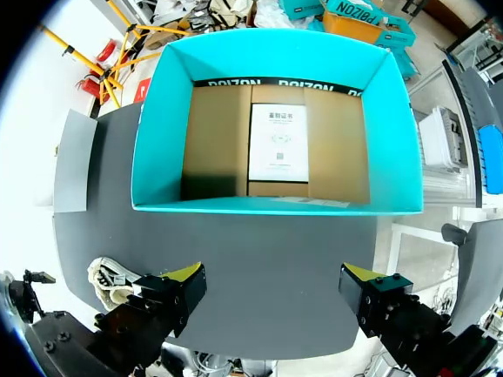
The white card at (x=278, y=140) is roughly 0.113 meters across.
